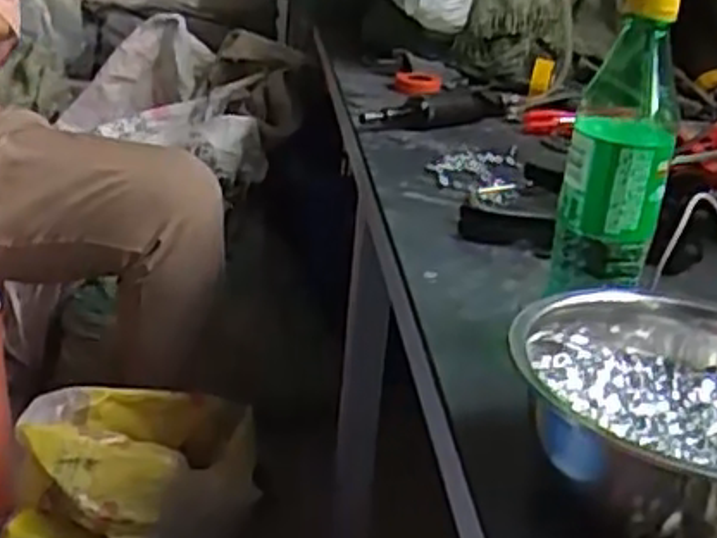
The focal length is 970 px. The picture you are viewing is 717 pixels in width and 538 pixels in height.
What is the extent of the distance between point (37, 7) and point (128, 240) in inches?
61.25

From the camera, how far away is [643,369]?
55.3cm

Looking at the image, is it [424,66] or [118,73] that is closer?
[424,66]

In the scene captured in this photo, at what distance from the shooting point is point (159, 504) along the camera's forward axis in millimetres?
1053

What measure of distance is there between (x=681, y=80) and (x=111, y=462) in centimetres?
77.2

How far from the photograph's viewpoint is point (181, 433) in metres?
1.192

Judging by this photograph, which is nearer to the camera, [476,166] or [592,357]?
[592,357]

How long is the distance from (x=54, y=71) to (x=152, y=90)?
0.760 ft

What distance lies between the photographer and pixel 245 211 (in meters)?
1.507

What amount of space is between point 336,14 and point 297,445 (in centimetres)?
67.3

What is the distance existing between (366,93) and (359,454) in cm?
44.9

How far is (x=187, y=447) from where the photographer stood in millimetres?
1161

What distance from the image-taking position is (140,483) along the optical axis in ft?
3.460

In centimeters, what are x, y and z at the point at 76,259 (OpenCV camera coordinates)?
(-35.0, -1.2, 120.7)

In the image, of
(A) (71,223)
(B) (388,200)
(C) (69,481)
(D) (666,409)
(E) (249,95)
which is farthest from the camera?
(E) (249,95)

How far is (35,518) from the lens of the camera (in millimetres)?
1090

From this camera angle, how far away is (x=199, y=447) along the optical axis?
46.37 inches

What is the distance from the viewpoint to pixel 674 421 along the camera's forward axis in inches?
20.62

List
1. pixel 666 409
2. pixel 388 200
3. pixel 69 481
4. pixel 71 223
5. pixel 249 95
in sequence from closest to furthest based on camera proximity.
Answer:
1. pixel 666 409
2. pixel 388 200
3. pixel 69 481
4. pixel 71 223
5. pixel 249 95

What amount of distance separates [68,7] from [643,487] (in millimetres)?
2291

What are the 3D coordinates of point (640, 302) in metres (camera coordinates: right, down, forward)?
(0.161, 0.019, 0.560)

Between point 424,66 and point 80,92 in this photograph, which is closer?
point 424,66

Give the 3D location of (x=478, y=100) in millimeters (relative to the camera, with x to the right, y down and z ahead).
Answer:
(136, -191, 1099)
